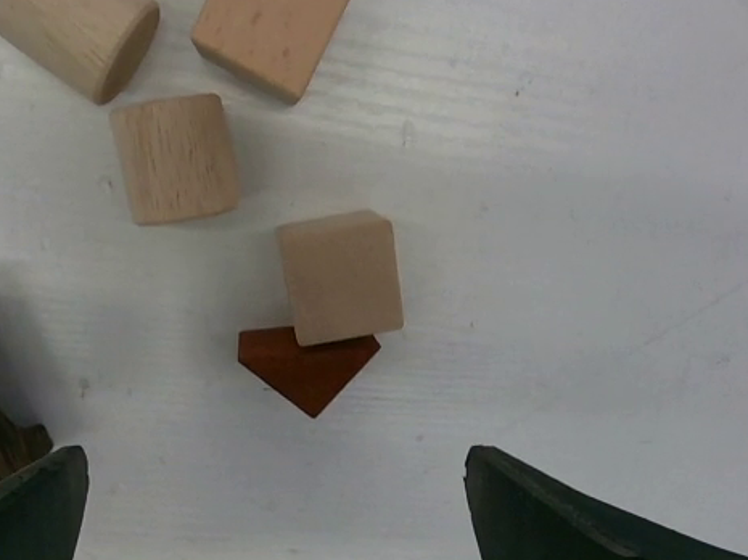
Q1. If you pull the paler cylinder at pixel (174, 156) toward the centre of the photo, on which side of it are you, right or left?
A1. right

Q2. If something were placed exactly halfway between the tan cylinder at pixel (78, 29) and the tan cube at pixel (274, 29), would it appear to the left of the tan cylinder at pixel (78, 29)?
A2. no

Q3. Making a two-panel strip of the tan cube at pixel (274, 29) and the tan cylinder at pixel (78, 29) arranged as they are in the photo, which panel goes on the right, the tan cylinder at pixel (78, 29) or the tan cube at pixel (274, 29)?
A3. the tan cube

